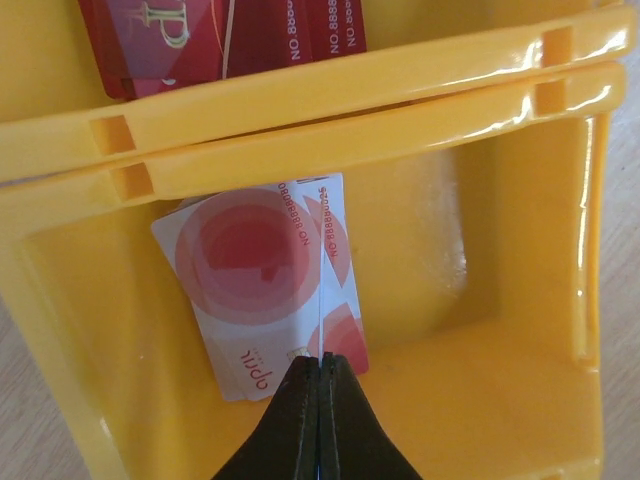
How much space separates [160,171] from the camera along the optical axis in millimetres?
81

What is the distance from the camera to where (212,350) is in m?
0.16

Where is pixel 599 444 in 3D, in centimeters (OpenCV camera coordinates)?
(8.9, 6.6, 12.3)

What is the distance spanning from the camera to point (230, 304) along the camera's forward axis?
5.98 inches

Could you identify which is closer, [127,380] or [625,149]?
[127,380]

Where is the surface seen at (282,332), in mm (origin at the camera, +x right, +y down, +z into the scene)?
(-14, 39, 158)

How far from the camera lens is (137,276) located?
5.08 inches

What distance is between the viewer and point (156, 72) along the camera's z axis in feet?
0.38

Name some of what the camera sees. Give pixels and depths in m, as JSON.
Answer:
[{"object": "yellow tray", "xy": [400, 100], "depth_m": 0.081}]

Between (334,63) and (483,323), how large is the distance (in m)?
0.15

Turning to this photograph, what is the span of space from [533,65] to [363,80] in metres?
0.04

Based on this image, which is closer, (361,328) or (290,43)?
(290,43)

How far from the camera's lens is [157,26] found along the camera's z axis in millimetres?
113

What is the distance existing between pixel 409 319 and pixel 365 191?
0.07 meters

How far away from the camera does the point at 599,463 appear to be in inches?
4.73

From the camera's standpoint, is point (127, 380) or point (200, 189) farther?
point (127, 380)

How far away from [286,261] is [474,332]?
96mm

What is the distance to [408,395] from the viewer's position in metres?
0.16
